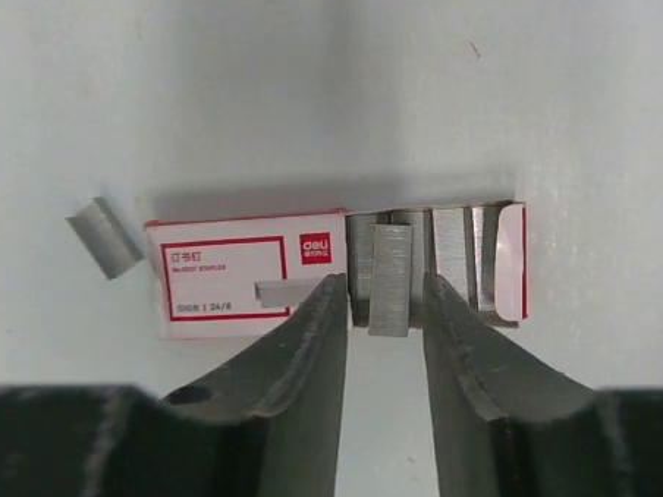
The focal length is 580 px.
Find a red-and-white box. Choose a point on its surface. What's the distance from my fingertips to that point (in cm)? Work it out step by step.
Where the fingertips would meet: pixel (383, 289), depth ≈ 14.9 cm
Red-and-white box: pixel (226, 271), depth ≈ 19.4 cm
Ahead = object depth − fingertip depth = 19.4 − 14.9 = 4.5 cm
Right of the fingertips ≈ -5.3 cm
Down from the fingertips ≈ -0.1 cm
Straight-line distance = √(ahead² + right² + down²) = √(4.5² + (-5.3)² + (-0.1)²) = 7.0 cm
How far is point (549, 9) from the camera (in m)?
0.187
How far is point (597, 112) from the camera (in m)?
0.189
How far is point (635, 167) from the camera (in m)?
0.190
